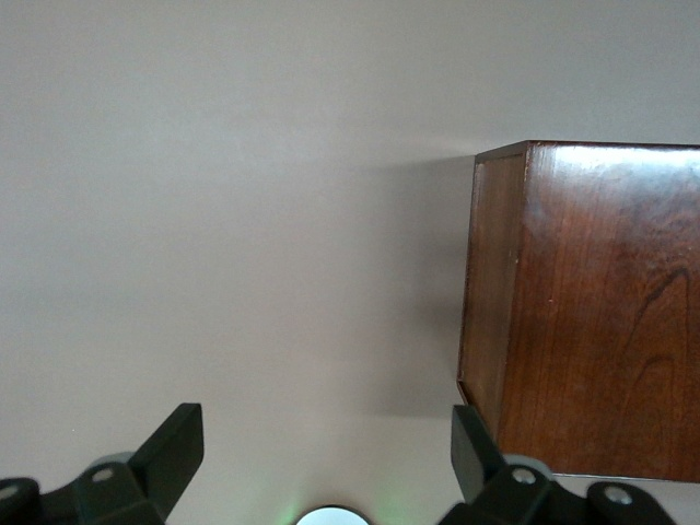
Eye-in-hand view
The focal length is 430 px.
Please determine whether the spot at (637,406) is closer to the camera than the spot at (196,159). -> Yes
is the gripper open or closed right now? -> the gripper is open, with a wide gap between its two fingers.
Q: distance between the spot at (441,405) and the box at (592,316), in meters? -> Approximately 0.320m
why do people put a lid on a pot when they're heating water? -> the lid keeps heat in so the water boils faster.
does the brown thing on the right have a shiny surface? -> yes, light is reflecting off its glossy surface.
Quick sanity check: the spot at (376,386) more than 1m out from the camera? -> No
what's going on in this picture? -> two black gripper fingers reach in from the bottom edge in front of a plain pale wall, with a glossy dark brown wooden piece on the right and a rounded white thing peeking up at the bottom.
What is the depth value of the box at (592,316), in meters? -> Approximately 0.415m
